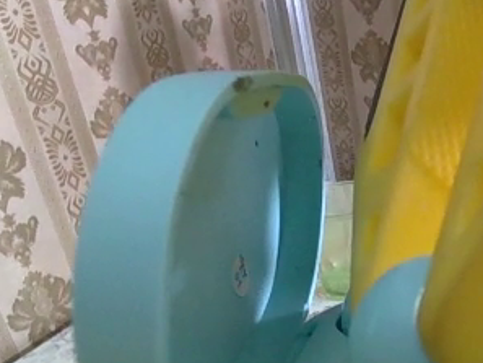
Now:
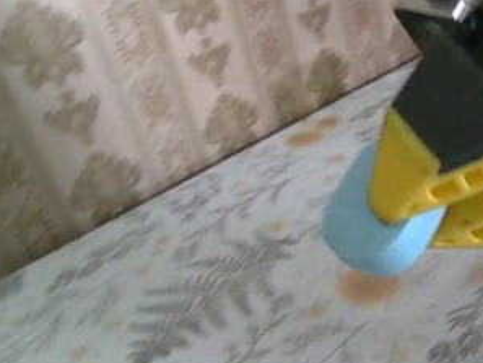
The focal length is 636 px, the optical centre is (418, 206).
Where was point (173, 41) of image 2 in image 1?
out of view
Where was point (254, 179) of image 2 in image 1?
out of view
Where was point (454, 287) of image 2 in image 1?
out of view
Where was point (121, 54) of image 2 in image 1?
out of view
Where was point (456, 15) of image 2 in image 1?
hidden
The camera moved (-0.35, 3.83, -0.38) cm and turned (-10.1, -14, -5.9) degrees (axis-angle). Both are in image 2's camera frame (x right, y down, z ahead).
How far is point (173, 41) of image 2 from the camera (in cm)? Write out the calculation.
Match in image 1: out of view, so can't triangulate
Estimated depth ≈ 59.6 cm
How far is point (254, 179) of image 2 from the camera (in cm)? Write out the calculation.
Match in image 1: out of view, so can't triangulate
Estimated depth ≈ 60.5 cm
